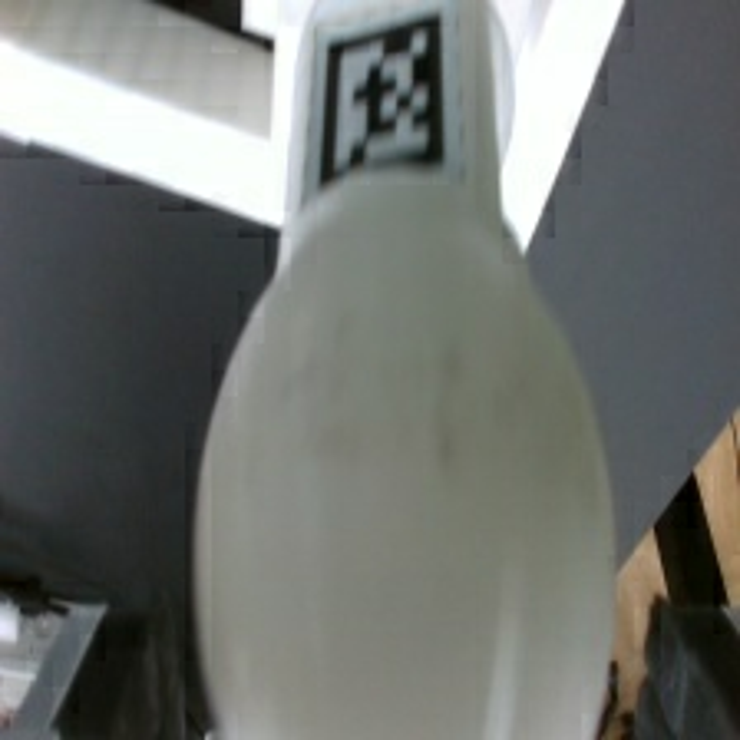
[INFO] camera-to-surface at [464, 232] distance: 0.069 metres
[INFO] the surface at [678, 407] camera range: 0.283 metres
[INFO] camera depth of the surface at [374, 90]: 0.089 metres
